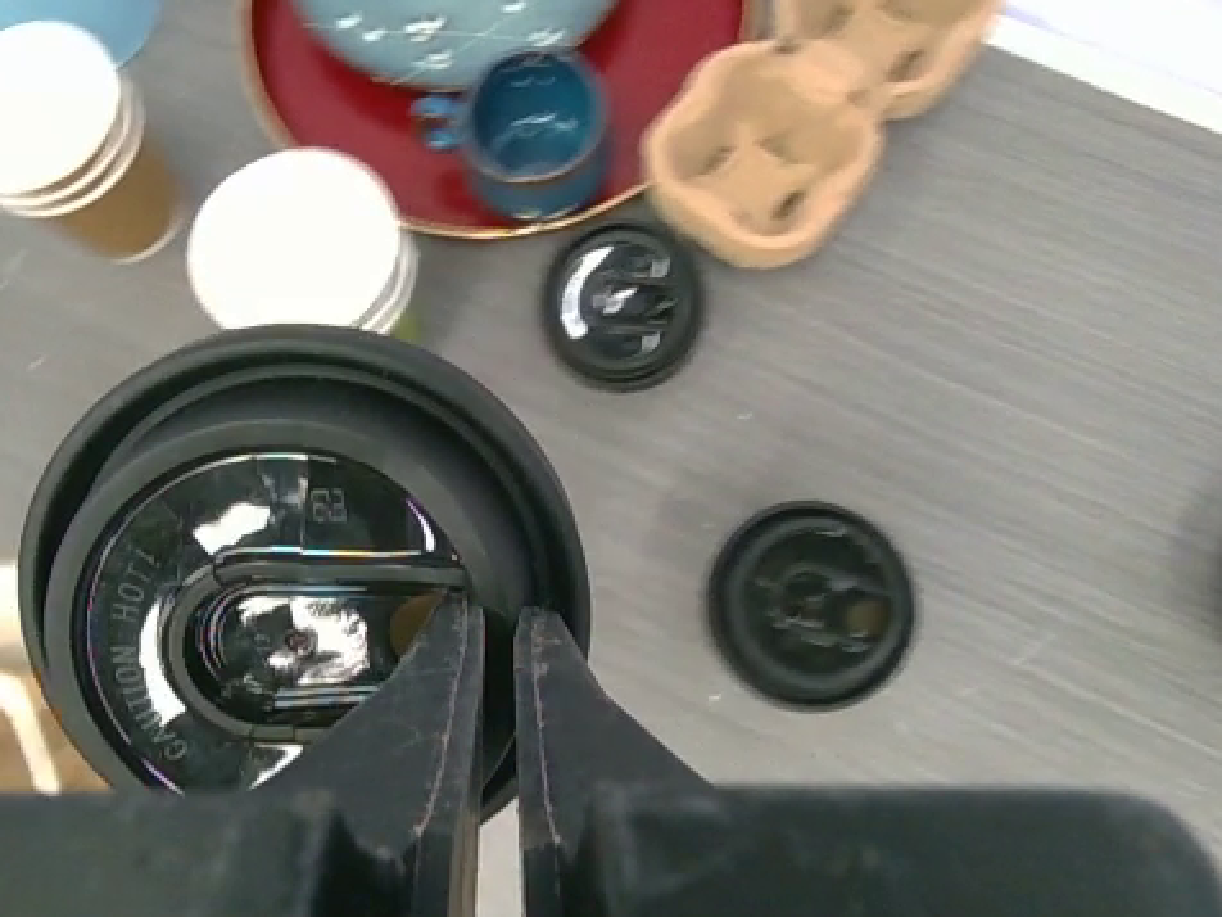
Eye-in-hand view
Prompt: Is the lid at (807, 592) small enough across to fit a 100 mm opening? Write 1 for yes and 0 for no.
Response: 1

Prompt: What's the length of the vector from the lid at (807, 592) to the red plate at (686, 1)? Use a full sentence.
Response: The segment joining the lid at (807, 592) and the red plate at (686, 1) has a length of 379 mm.

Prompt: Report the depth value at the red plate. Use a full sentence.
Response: The z-distance from the camera to the red plate is 592 mm.

